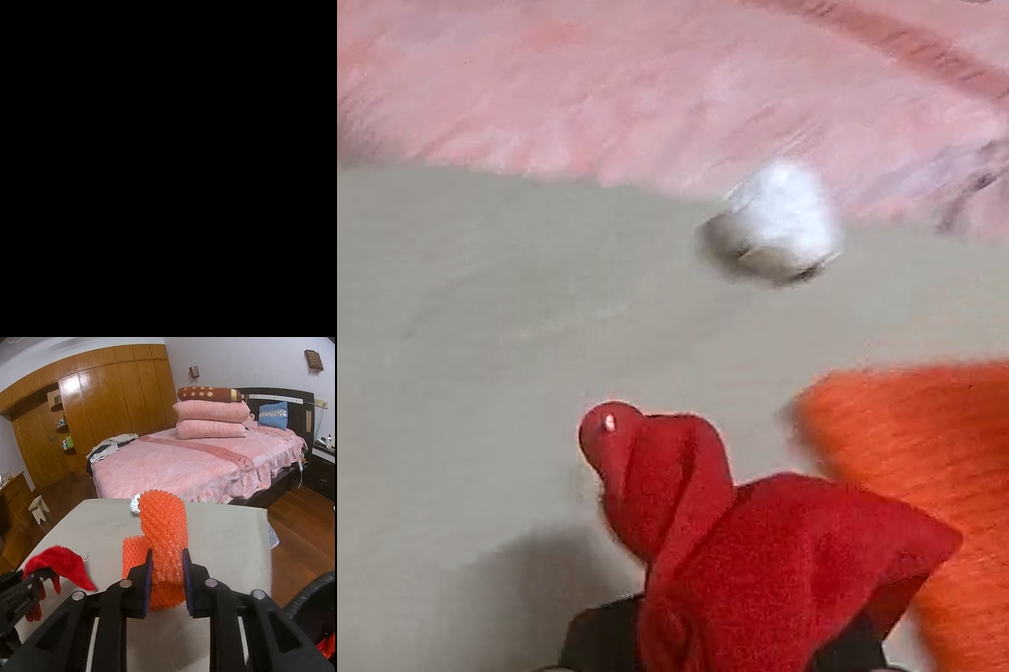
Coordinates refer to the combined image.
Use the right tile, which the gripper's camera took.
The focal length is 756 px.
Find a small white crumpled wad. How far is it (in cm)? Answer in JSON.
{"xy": [777, 224], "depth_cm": 33.0}
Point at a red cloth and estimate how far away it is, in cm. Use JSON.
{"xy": [751, 604], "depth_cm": 8.4}
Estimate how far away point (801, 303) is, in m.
0.339
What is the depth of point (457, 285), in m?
0.326
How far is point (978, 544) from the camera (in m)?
0.227
